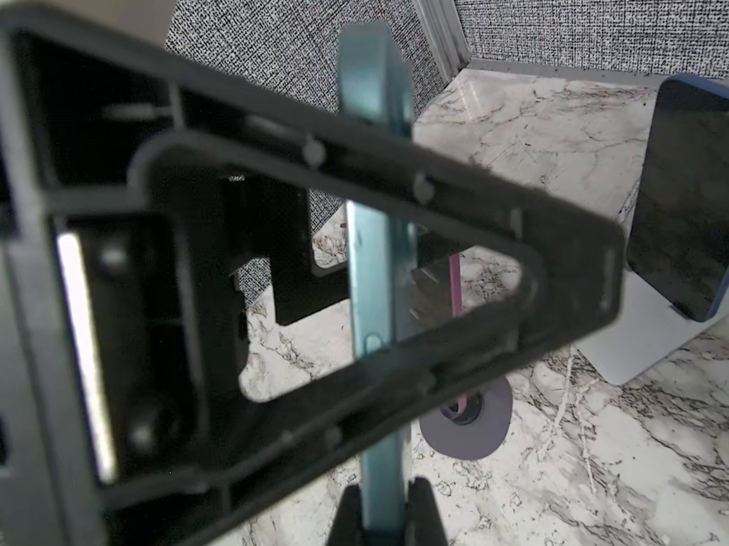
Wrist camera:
Operator: Tell me: the point at x=353, y=55 or the point at x=445, y=10, which is nearer the camera?
Robot: the point at x=353, y=55
Operator: Now find how far the point at x=702, y=287 is from the phone at x=372, y=271.
Robot: 11.6 in
Operator: Tell me the distance from the viewpoint to the phone at x=372, y=271.
Robot: 2.7 in
